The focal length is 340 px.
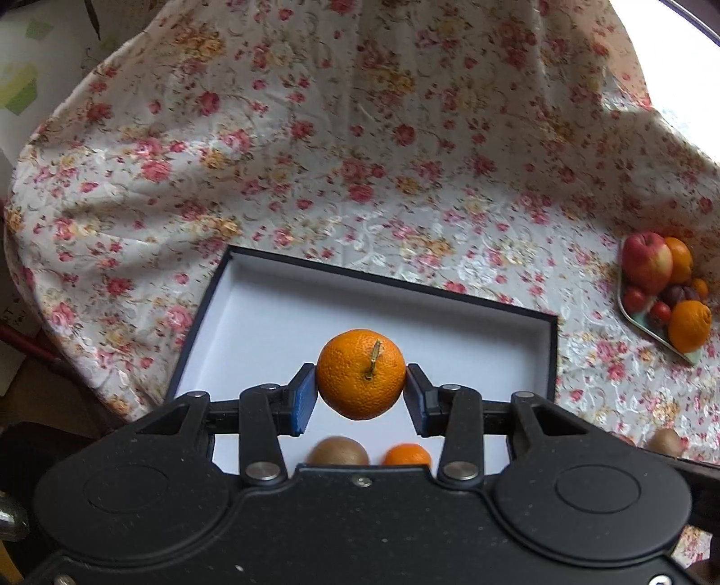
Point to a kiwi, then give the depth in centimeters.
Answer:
[339,451], 22.8 centimeters

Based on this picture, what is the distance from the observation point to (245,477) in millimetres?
57

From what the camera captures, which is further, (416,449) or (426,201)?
(426,201)

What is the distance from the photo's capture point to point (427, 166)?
379mm

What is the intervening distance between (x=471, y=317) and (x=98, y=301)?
37.3cm

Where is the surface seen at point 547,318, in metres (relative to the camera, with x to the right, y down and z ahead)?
(0.167, 0.023, 0.273)

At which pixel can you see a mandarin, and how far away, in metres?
(361, 374), 0.128 metres

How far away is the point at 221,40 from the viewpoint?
22.1 centimetres

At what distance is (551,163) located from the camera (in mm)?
362

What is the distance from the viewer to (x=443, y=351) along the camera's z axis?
0.30 meters

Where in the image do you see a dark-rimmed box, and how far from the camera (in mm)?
(252,324), 313 mm

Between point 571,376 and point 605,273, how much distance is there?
16.0cm

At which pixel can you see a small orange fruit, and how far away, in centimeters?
(407, 455), 23.5 centimeters

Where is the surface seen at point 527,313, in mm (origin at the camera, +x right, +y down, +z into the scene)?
(148, 18, 279)

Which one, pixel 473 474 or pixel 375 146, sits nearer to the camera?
pixel 473 474

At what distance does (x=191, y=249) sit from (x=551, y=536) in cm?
36.3

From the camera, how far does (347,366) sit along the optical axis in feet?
0.43

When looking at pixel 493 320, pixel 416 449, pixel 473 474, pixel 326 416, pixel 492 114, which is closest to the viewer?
pixel 473 474

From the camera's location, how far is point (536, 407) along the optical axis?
0.278 feet

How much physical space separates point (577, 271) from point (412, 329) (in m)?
0.23

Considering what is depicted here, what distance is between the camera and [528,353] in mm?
297
